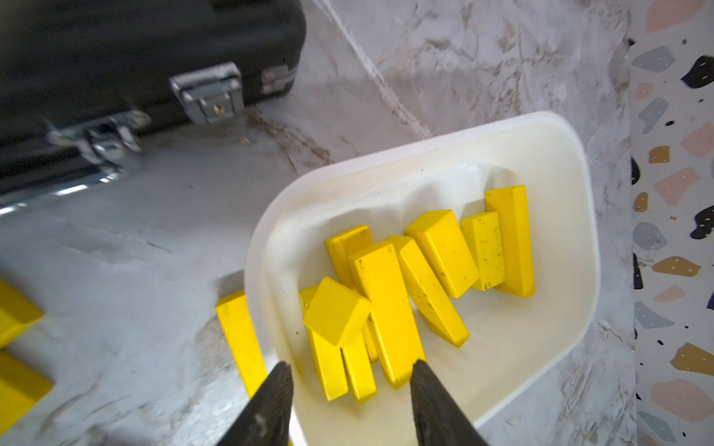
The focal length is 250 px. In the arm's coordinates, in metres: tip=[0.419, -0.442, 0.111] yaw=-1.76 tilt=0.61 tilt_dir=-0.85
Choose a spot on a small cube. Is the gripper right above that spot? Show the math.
Small cube: at (336, 308)
Where the gripper would land: (321, 331)
Offset right in the image ≈ 0.008 m
Offset up in the image ≈ 0.012 m
Image right, in the arm's axes = (cos(yaw), sin(yaw)) = (cos(-1.76), sin(-1.76)) = (-0.188, -0.982)
Image up, in the arm's axes = (-sin(yaw), cos(yaw)) = (0.982, -0.188)
Move = offset right · image right + offset up · image up = 0.008 · (-0.188, -0.982) + 0.012 · (0.982, -0.188) = (0.010, -0.010) m
New position = tip + move = (0.419, -0.442) + (0.010, -0.010) = (0.429, -0.452) m
Distance to move = √(0.010² + (-0.010)²) = 0.014 m
Lined up (within 0.02 m)? 0.014 < 0.02, so yes
